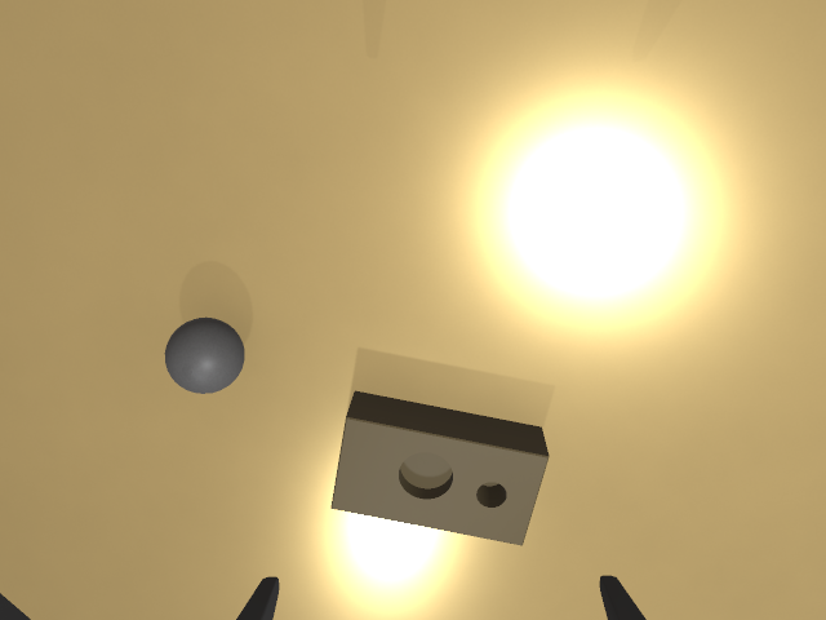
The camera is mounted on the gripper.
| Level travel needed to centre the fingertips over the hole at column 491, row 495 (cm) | 4.5 |
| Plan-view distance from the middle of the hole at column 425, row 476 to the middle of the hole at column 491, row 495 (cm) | 2.6 |
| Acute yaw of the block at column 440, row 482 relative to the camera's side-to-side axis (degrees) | 10 |
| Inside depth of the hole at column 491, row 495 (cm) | 1.4 |
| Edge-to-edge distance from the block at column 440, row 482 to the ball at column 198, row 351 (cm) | 4.3 |
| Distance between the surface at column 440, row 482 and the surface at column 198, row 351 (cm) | 10.3 |
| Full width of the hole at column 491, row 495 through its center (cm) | 1.1 |
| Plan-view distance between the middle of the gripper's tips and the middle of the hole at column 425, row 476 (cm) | 3.4 |
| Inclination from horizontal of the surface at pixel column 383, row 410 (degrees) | 90 |
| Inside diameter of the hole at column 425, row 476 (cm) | 2.1 |
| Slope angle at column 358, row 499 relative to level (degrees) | 0 |
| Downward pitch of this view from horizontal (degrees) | 70 |
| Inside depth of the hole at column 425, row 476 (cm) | 0.7 |
